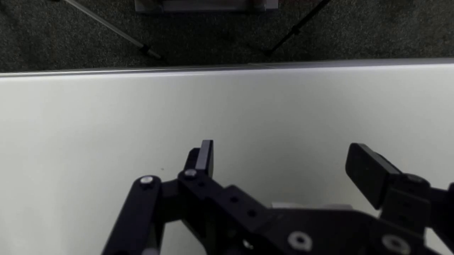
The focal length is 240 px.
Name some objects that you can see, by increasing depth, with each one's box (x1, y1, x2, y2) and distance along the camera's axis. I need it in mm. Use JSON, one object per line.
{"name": "white object", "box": [0, 59, 454, 255], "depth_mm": 283}
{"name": "black tripod", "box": [265, 0, 331, 56], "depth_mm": 906}

